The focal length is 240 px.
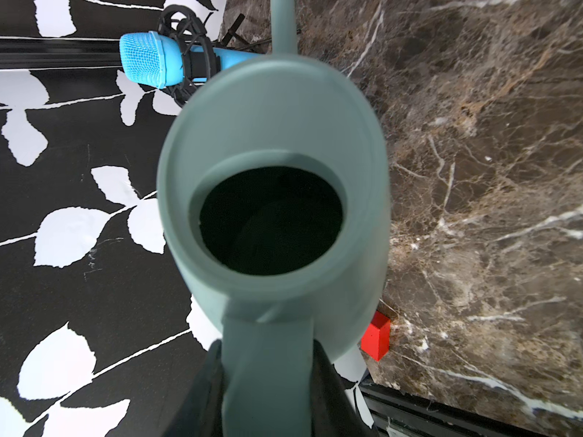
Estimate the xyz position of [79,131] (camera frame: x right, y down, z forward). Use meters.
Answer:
(-0.360, -0.138, 0.380)

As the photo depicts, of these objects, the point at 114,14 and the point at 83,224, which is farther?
the point at 114,14

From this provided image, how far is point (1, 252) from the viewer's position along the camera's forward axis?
292mm

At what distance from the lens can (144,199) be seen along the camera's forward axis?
0.399 m

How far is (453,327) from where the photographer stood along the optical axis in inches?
11.82

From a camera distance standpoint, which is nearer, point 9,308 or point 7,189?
point 9,308

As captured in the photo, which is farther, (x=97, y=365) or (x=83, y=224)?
(x=83, y=224)

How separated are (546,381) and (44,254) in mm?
586

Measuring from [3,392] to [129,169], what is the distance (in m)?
0.312

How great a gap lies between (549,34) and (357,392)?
1.675 feet

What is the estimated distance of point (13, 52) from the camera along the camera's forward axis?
1.136 ft

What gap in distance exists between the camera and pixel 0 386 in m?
0.262

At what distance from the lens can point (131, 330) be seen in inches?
13.39

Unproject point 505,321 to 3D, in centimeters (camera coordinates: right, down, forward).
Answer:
(20.4, 9.3, 25.9)

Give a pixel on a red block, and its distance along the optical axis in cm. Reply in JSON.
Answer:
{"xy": [375, 337], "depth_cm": 36.4}

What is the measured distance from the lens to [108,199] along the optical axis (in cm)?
37.3

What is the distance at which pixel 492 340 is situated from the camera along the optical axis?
0.272 meters

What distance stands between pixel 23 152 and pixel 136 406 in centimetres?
39.0
